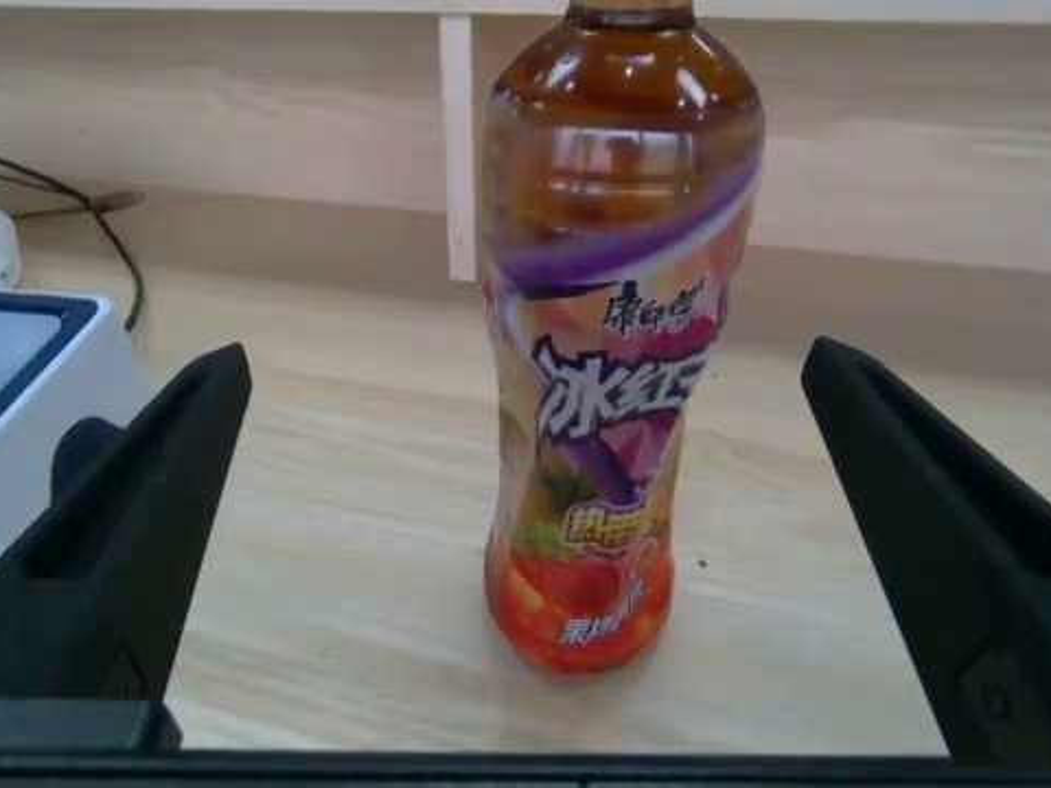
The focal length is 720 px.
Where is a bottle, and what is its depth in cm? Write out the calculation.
Position in the image: (609, 329)
Endpoints: (491, 331), (714, 342)
Apparent size = sqrt((714 - 491)^2 + (342 - 331)^2) = 223 px
True size ≈ 5.0 cm
Depth = focal length * true size / apparent size = 720 * 5.0 / 223 = 16.1 cm
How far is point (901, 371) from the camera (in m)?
0.34
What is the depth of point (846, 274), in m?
0.43
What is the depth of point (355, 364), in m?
0.37
